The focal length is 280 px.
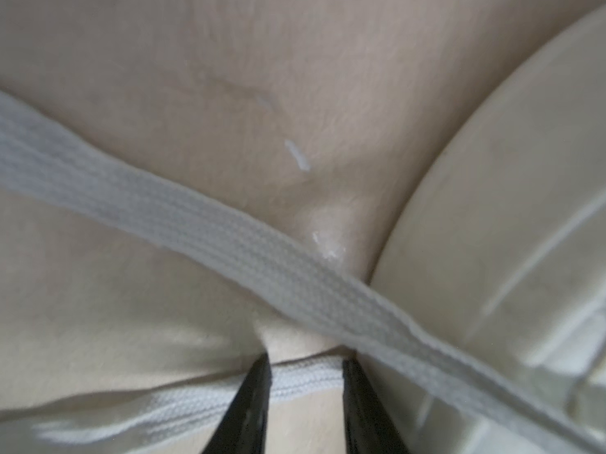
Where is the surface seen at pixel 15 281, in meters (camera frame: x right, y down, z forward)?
(-0.071, 0.013, 0.069)

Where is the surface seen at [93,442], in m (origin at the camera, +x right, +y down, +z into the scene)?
(-0.072, 0.069, 0.097)

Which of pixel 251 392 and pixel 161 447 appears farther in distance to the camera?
pixel 161 447

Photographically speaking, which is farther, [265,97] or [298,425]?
[298,425]

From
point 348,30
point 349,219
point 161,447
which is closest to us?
point 348,30

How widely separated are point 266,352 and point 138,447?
0.059 m

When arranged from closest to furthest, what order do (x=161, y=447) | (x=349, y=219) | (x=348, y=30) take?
(x=348, y=30) < (x=349, y=219) < (x=161, y=447)

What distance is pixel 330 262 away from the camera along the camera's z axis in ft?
0.278

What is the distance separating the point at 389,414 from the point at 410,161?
65 millimetres

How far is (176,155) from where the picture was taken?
64 mm

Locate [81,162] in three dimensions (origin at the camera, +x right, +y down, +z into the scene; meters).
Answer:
(-0.049, -0.013, 0.061)

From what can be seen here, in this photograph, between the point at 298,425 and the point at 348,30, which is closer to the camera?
the point at 348,30

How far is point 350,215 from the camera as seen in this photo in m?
0.079

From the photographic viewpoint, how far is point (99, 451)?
0.099 meters

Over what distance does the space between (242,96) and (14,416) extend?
113 mm

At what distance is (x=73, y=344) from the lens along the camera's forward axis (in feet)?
0.261

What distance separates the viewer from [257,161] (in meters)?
0.068

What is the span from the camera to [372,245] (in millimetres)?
85

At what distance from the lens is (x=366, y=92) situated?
0.066 meters

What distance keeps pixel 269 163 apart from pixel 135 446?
108 mm

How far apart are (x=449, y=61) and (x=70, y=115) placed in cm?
8.6

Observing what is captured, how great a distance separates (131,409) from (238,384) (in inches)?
1.38

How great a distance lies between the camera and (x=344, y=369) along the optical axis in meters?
0.093
